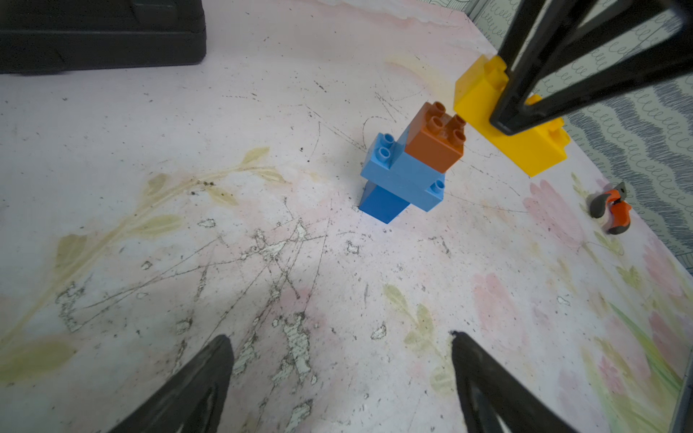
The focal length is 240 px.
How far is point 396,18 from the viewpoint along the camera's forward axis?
451 mm

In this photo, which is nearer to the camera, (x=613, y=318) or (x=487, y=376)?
(x=487, y=376)

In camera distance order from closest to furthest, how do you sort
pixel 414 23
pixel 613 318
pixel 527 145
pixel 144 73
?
pixel 527 145, pixel 144 73, pixel 613 318, pixel 414 23

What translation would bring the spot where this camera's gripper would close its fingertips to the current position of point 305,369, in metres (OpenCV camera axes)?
(-0.023, 0.044, 0.059)

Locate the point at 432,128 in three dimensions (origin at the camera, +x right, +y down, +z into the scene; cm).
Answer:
(5.5, -4.7, 14.9)

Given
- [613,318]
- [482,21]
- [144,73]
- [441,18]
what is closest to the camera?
[144,73]

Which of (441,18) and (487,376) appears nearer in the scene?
(487,376)

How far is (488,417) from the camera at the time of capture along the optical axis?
79mm

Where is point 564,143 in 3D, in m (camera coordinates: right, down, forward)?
(0.119, -0.034, 0.130)

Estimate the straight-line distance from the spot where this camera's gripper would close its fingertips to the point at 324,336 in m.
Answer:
0.08

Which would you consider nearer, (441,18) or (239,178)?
(239,178)

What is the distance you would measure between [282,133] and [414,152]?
0.13 meters

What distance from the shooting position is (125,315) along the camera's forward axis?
0.445ft

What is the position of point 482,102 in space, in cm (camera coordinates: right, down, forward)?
(7.3, -5.3, 12.6)

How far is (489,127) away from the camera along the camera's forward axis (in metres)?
0.13

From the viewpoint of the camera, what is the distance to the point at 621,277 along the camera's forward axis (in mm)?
328

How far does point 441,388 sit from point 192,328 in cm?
17.6

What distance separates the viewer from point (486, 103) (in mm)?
126

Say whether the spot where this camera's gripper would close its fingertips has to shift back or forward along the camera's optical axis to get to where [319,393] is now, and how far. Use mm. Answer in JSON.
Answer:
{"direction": "forward", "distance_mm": 56}

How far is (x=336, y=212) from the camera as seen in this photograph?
0.706ft

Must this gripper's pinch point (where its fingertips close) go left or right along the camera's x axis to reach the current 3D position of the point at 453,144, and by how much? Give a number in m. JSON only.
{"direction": "right", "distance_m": 0.069}

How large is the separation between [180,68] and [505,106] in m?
0.27

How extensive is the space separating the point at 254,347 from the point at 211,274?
5.1 cm

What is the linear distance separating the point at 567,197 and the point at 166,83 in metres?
0.54

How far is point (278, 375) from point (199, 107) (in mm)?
210

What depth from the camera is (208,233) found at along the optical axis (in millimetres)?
170

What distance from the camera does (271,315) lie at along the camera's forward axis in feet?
0.53
